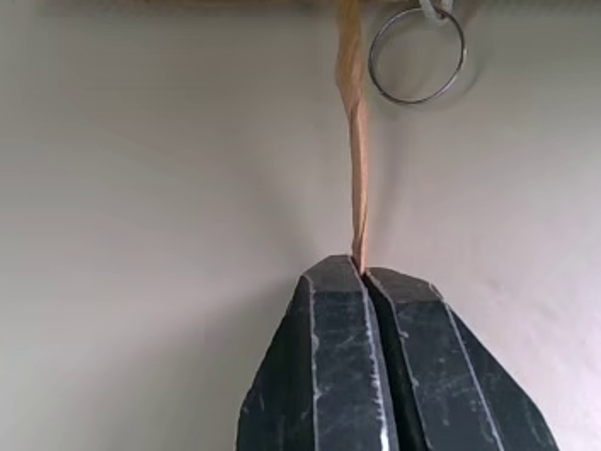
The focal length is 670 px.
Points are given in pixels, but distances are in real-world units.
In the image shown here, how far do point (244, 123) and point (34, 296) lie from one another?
0.04 m

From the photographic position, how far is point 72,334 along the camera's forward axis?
103 millimetres

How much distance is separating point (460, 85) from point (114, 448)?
82 millimetres

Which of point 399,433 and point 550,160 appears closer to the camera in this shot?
point 399,433

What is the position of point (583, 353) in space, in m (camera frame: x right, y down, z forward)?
(0.043, 0.019, 0.101)

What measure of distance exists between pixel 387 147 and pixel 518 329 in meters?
0.04

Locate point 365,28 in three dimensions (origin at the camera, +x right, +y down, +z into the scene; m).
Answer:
(0.011, -0.033, 0.110)

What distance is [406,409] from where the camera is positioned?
66 mm

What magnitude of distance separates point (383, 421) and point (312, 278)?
0.076 feet

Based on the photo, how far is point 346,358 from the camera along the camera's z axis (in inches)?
2.70

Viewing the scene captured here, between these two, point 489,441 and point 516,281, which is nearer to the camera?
point 489,441

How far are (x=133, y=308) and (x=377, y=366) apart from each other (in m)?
0.05

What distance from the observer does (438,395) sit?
0.07 metres

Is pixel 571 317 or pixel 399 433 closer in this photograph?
pixel 399 433

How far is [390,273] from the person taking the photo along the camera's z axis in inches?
3.44

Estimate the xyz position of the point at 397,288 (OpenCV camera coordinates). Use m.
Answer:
(0.012, 0.008, 0.081)

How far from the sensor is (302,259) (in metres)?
0.11

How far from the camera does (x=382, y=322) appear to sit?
7.8cm

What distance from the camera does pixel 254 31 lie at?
11.6cm

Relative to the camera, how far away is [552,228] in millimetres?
109
